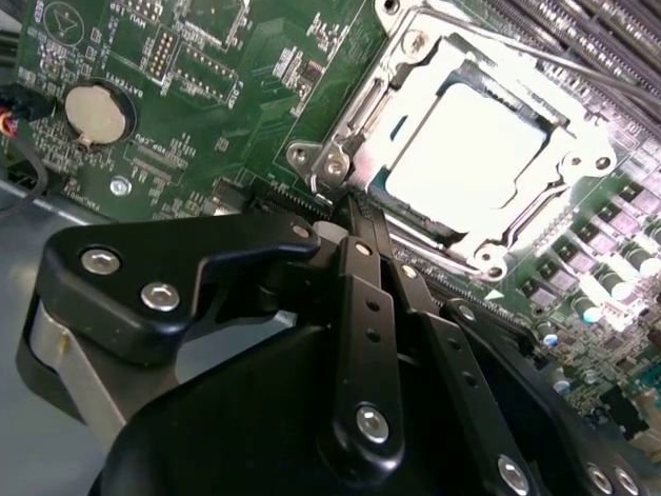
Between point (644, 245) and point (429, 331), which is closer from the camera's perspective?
point (429, 331)

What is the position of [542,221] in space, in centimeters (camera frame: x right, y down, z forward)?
(8.2, -1.0, 16.1)

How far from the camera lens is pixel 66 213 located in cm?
15.9

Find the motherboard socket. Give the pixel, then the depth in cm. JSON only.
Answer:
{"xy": [340, 155], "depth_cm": 14.6}

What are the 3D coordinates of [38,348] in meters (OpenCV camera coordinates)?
(-0.056, 0.019, 0.078)

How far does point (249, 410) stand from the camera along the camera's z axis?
0.217 feet

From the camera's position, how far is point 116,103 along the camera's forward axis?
137mm

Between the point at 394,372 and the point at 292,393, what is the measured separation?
19 mm

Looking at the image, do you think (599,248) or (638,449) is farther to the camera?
(638,449)

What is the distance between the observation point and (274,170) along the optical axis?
0.155 meters

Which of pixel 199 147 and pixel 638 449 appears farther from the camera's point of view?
pixel 638 449

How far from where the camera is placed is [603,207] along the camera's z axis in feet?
0.527

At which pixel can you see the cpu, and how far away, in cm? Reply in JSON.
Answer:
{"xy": [468, 150], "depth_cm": 14.1}

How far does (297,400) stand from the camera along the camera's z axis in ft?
0.236

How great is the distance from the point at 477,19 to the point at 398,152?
0.152 ft

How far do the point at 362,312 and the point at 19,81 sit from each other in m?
0.143

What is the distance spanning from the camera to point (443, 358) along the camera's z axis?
88 mm

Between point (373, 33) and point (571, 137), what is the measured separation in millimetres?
75

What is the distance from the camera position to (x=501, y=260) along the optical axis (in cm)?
17.2
